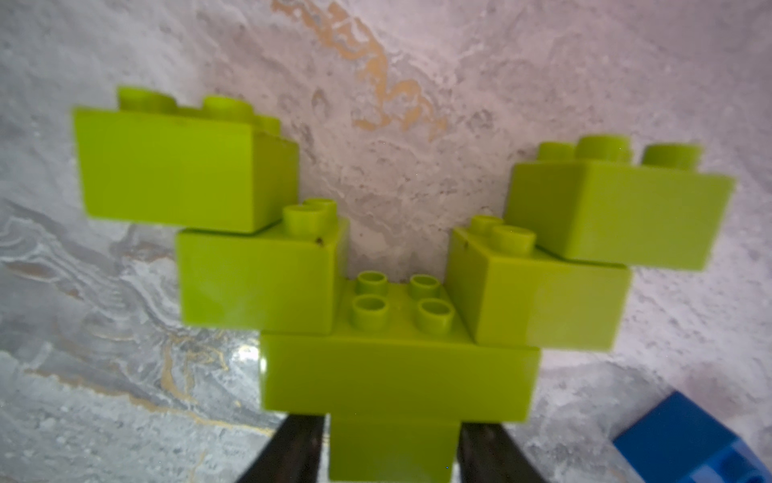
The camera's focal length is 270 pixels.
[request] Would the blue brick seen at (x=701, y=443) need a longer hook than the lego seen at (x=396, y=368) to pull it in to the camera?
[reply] yes
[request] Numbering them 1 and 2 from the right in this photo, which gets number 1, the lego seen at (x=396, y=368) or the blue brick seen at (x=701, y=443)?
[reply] the blue brick
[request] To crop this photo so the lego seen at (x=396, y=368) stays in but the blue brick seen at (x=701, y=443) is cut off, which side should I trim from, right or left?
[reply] right
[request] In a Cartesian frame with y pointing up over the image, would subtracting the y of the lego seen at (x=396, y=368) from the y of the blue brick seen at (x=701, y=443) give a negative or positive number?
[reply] negative
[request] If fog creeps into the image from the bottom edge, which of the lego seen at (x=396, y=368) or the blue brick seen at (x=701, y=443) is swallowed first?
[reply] the blue brick
